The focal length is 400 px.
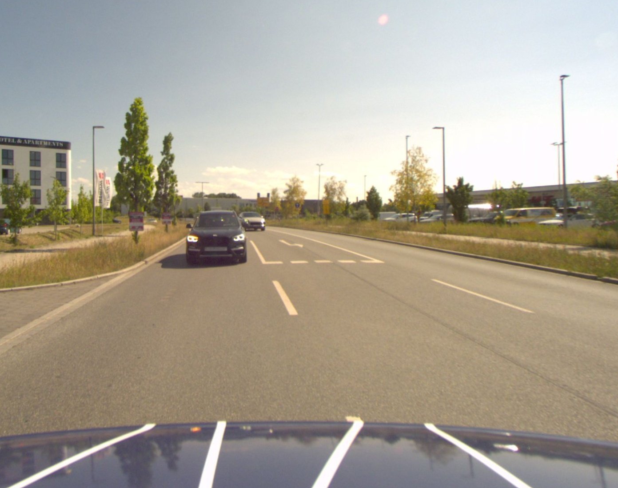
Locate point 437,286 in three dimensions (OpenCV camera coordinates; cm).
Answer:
(267, 90, 984)

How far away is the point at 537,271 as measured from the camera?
41.5 feet

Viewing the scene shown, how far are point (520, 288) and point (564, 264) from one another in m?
3.96

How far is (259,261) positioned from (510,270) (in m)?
7.28

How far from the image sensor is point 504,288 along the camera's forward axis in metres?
9.89

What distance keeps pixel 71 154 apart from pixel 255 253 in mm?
62471

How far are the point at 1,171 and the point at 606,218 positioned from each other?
7073 centimetres

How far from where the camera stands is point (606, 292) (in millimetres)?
10091

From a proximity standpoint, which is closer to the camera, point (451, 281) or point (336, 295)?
point (336, 295)

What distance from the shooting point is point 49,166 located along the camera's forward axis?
59729 mm

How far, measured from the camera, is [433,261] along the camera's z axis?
14.9 m

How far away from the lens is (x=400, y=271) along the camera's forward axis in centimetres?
1200

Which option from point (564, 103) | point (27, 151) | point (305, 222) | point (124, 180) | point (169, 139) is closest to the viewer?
point (124, 180)

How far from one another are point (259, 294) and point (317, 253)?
806 centimetres

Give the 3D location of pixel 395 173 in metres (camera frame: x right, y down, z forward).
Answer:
(7.03, -6.25, 37.36)

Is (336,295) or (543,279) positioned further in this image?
(543,279)

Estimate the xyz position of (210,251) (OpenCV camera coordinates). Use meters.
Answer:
(-2.94, 0.24, 11.57)

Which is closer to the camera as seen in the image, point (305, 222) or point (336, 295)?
point (336, 295)

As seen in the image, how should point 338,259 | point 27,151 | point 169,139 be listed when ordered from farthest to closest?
1. point 27,151
2. point 169,139
3. point 338,259

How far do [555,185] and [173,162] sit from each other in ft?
231

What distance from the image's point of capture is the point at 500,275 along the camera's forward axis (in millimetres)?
12111

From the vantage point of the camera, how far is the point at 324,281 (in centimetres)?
992

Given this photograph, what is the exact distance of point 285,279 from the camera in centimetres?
1005
